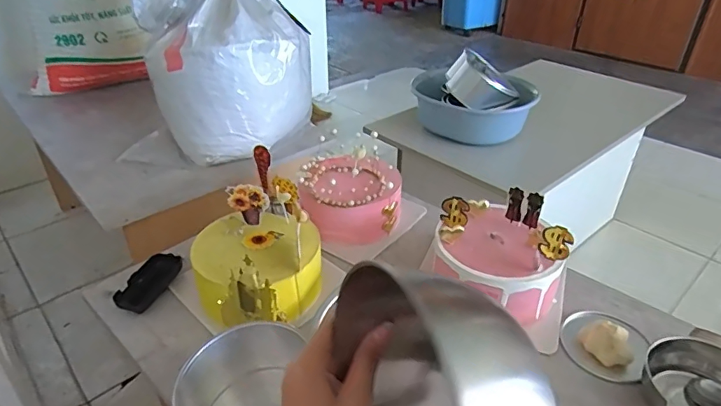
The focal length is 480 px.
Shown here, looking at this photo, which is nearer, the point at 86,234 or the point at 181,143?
the point at 181,143

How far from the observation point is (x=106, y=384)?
112.9 cm

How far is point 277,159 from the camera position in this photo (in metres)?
1.068

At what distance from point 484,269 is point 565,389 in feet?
0.561

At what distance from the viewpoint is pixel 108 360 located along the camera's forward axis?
1.175m

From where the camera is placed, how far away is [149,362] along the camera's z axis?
0.606 metres

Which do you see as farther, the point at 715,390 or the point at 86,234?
the point at 86,234

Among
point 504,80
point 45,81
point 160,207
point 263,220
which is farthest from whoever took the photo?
point 45,81

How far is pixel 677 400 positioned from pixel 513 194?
0.317 m

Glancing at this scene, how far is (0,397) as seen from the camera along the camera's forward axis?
0.676 meters

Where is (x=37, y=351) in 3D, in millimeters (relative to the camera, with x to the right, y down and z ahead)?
(-809, 371, 1196)

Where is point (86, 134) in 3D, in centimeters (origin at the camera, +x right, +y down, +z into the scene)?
(-67.2, -16.9, 117.0)

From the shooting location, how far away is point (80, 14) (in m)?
1.289

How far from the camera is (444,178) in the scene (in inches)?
53.95

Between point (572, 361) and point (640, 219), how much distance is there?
1.345 meters

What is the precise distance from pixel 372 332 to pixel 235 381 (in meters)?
0.323

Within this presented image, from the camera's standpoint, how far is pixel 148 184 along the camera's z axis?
3.232ft

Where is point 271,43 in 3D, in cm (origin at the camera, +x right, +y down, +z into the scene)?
(-18.8, -33.6, 100.3)

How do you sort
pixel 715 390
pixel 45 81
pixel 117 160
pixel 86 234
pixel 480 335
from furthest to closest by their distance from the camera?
1. pixel 86 234
2. pixel 45 81
3. pixel 117 160
4. pixel 715 390
5. pixel 480 335

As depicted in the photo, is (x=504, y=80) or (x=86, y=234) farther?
(x=86, y=234)

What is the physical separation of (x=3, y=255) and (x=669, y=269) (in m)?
2.045

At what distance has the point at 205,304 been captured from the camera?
0.693 metres

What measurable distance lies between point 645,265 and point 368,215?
1135mm
